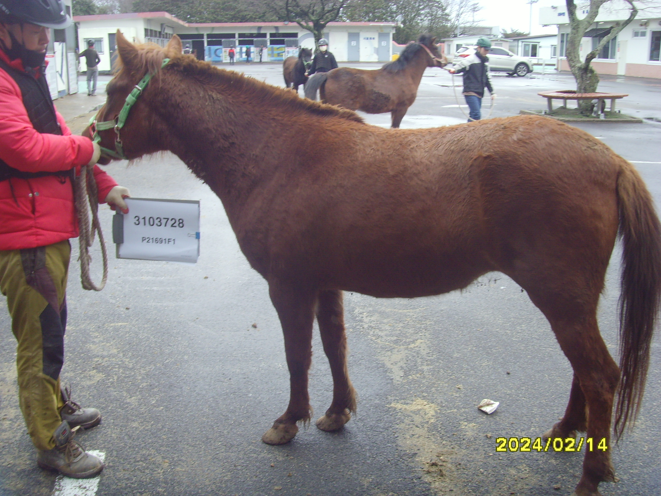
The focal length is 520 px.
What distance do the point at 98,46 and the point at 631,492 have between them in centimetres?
4279

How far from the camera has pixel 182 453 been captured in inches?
102

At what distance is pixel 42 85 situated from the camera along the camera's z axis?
2289 mm

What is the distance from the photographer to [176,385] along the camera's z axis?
3.15 meters

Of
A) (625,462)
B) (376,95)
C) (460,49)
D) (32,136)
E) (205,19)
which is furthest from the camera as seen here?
(205,19)

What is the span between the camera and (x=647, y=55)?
3172 centimetres

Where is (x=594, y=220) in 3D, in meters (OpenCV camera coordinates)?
(1.04, -0.11, 2.04)

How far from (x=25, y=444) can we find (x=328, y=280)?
1.78m

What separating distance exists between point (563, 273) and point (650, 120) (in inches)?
598

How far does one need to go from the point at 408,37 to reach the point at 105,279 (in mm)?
58518

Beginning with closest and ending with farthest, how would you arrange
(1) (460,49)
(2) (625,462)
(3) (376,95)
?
(2) (625,462) < (3) (376,95) < (1) (460,49)

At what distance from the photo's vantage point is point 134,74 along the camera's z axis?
95.9 inches

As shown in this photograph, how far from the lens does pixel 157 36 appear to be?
42.6 metres

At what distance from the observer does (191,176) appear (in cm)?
859

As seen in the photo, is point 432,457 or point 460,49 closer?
point 432,457

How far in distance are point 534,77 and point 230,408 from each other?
3471 cm

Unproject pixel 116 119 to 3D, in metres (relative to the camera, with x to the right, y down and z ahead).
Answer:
(-1.03, -0.62, 2.49)

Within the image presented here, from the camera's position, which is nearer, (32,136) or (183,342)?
(32,136)

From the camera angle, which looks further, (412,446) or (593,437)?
(412,446)

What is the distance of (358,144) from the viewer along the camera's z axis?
2.38m

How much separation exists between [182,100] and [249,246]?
762 millimetres

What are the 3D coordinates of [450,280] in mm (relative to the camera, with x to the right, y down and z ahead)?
(535, 143, 2309)

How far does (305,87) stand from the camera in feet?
35.1
